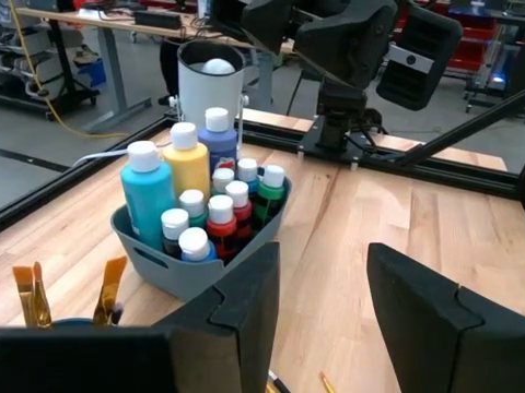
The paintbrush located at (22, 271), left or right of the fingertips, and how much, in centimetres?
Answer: Best guess: 17.2 centimetres to the left.
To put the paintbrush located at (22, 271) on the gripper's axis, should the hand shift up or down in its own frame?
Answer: You'd move down.
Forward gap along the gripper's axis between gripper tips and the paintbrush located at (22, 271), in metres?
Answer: Around 0.084 metres to go.
